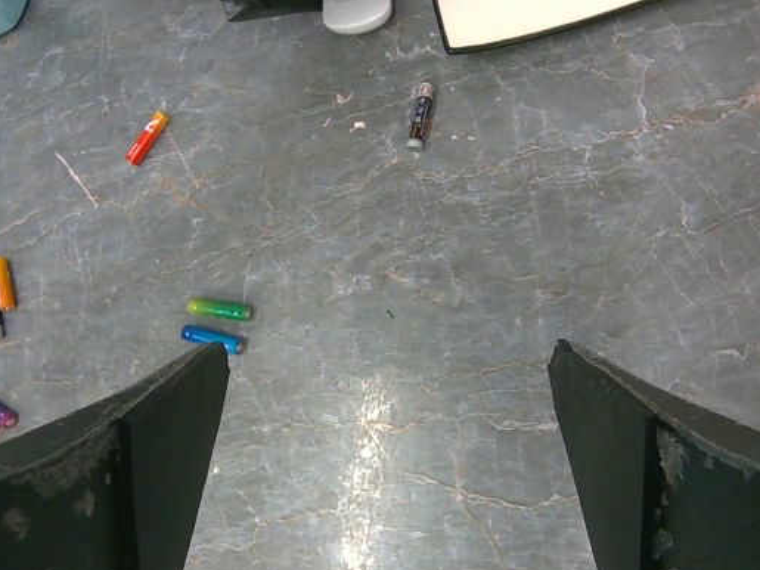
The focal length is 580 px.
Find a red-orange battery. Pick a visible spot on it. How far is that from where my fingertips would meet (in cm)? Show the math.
Where the fingertips would meet: at (385, 355), depth ≈ 14.9 cm
Red-orange battery: at (136, 154), depth ≈ 41.4 cm
Ahead = object depth − fingertip depth = 41.4 − 14.9 = 26.5 cm
Right of the fingertips ≈ -18.4 cm
Down from the fingertips ≈ -11.2 cm
Total distance = √(ahead² + right² + down²) = √(26.5² + (-18.4)² + (-11.2)²) = 34.2 cm
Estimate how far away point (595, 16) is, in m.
0.323
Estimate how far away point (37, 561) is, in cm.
7.1
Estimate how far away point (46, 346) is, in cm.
41.2
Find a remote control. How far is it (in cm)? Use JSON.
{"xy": [356, 3], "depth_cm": 36.7}
